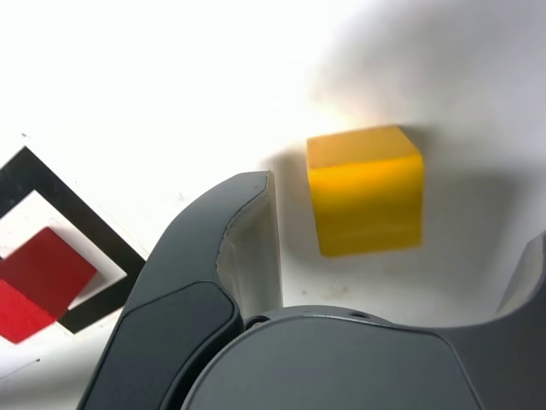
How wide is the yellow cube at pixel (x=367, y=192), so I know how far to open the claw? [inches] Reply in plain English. The yellow cube at pixel (x=367, y=192) has a width of 1.6 in.
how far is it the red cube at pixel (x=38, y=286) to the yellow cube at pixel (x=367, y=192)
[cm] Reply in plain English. The red cube at pixel (x=38, y=286) and the yellow cube at pixel (x=367, y=192) sit about 17.2 cm from each other.
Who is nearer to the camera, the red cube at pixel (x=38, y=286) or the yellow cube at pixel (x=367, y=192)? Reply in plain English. In the comparison between the red cube at pixel (x=38, y=286) and the yellow cube at pixel (x=367, y=192), the closer to the camera is the yellow cube.
